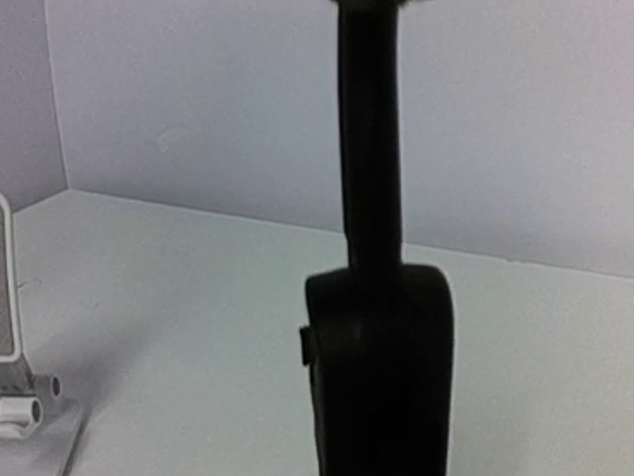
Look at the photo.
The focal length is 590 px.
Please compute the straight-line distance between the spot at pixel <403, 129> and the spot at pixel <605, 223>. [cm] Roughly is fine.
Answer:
17 cm
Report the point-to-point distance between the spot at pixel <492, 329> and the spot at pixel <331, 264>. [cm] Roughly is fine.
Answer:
13 cm
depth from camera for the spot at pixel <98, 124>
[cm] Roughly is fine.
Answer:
59 cm
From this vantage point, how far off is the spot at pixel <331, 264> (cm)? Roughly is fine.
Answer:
42 cm
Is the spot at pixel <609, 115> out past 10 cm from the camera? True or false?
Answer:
true
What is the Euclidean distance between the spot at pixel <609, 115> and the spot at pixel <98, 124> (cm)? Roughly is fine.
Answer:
49 cm
